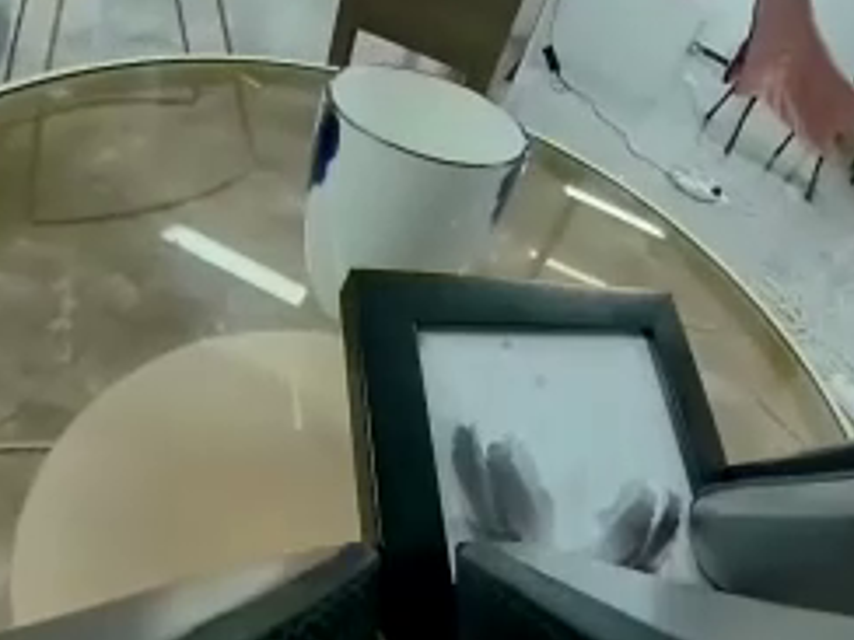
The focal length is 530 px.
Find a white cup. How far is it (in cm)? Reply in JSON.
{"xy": [414, 162], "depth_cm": 15.6}
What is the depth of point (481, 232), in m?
0.185
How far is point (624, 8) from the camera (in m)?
2.310
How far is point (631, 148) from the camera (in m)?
1.837
